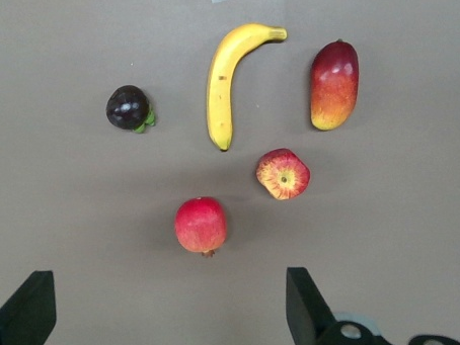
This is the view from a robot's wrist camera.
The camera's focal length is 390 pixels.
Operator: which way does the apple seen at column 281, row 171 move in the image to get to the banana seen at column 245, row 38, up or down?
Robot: up
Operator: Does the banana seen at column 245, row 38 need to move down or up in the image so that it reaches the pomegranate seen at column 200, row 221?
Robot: down
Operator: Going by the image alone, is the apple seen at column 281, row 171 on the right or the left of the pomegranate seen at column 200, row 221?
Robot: right
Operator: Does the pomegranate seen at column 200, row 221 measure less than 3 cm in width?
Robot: No
